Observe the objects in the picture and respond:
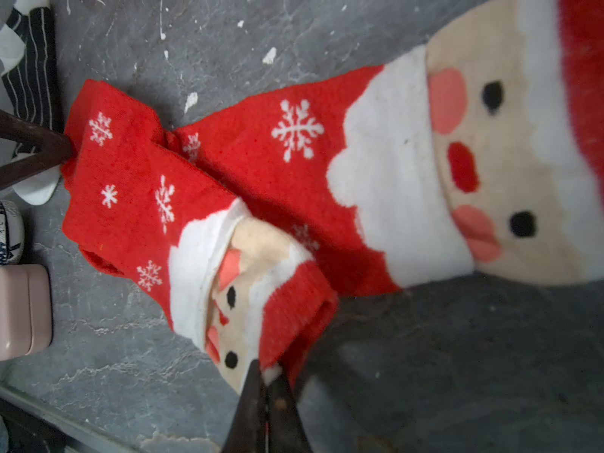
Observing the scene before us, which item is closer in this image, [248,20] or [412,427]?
[412,427]

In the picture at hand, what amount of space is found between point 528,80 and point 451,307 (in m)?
0.065

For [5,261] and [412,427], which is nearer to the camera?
[412,427]

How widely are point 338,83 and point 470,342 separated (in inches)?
3.79

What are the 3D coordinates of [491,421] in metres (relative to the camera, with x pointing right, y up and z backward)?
(0.059, -0.057, -0.088)

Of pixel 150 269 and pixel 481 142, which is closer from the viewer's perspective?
pixel 481 142

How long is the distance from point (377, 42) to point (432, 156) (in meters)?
0.049

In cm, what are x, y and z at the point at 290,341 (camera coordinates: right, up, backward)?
(-0.4, -3.5, -8.3)

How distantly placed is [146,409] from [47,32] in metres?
0.293

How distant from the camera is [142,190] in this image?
125 mm

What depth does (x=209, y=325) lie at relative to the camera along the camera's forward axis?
0.103 meters

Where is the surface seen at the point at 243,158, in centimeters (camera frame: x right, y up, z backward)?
(-2.7, 2.9, -11.2)

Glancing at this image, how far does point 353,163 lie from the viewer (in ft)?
0.317

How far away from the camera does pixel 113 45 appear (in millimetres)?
165

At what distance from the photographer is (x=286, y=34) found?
11.7cm

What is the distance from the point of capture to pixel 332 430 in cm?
10.4

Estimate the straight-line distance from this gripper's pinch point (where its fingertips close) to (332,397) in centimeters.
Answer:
2.9

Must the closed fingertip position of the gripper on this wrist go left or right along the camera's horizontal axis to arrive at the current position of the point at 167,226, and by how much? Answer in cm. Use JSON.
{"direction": "left", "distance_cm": 5.2}

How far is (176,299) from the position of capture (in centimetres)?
11.0

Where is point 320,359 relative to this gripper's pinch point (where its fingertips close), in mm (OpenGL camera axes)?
(19, 0, -12)

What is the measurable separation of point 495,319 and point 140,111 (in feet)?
0.565

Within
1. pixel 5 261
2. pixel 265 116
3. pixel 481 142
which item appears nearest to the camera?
pixel 481 142

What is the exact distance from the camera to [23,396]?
0.202 meters

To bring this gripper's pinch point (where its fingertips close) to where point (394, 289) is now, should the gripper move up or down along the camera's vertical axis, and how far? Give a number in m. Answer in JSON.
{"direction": "up", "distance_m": 0.030}

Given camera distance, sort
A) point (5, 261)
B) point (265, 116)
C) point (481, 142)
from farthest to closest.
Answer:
point (5, 261)
point (265, 116)
point (481, 142)

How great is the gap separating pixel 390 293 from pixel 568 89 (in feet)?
0.233

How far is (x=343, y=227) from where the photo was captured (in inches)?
3.84
